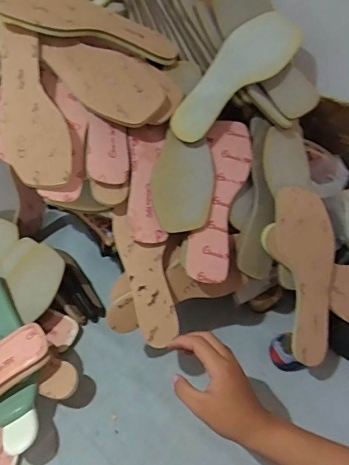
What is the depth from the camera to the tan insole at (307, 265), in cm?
59.7
